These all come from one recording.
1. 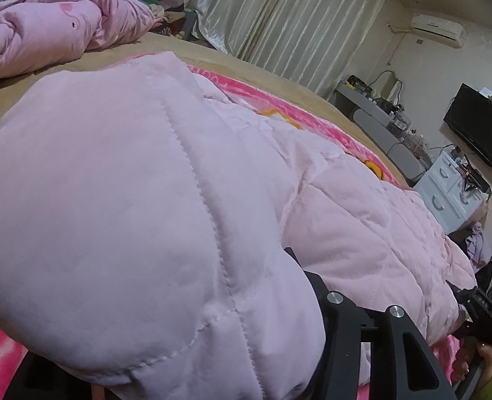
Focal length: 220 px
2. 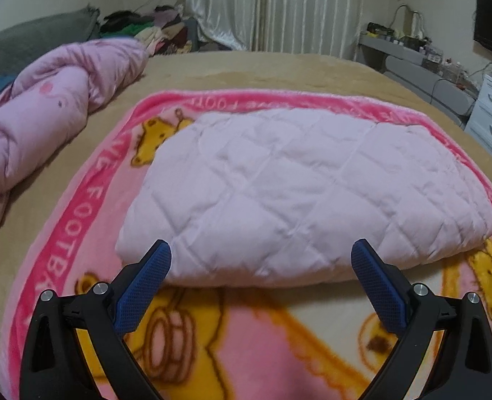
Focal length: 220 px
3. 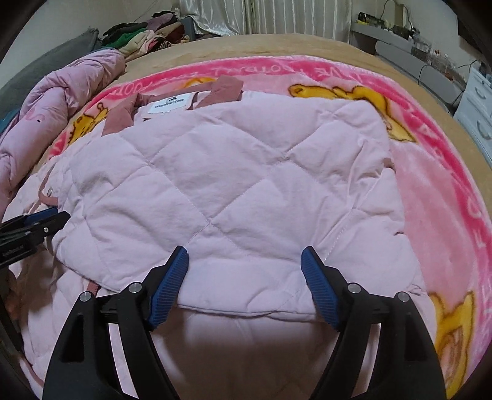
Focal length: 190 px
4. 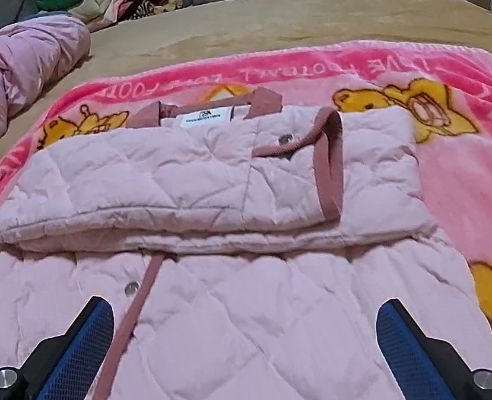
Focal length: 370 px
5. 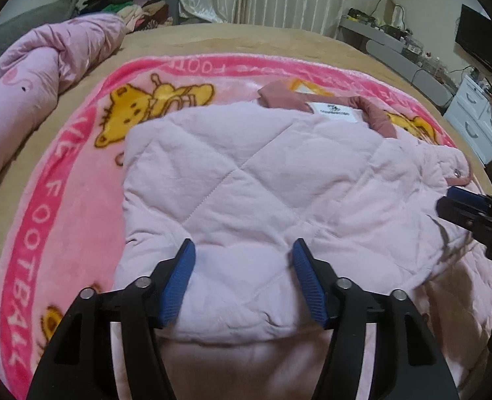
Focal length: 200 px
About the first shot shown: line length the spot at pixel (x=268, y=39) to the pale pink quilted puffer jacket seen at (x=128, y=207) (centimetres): 274.6
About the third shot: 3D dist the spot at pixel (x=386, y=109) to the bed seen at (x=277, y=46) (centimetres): 58.6
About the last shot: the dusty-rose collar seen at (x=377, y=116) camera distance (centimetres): 26.6
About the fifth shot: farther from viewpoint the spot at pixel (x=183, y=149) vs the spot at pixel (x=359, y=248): spot at pixel (x=183, y=149)
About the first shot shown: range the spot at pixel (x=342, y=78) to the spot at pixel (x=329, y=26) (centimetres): 75.0
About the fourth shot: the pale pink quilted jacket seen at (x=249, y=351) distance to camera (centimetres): 23.0
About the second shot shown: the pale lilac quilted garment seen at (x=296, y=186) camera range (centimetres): 20.9
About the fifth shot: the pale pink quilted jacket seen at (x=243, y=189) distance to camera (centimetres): 12.9
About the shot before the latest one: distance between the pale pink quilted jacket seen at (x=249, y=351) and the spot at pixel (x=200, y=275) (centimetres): 8.6
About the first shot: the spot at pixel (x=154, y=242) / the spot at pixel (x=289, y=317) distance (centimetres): 4.6
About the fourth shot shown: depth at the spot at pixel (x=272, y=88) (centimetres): 61.9
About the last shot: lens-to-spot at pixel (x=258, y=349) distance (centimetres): 10.2
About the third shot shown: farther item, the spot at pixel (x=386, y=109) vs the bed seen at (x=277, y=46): bed seen at (x=277, y=46)
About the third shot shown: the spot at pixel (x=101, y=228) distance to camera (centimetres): 11.7
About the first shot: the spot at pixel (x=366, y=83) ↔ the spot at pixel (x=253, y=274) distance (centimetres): 340.2
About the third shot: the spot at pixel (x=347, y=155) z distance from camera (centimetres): 12.4
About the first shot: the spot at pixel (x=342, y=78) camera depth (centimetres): 246.4
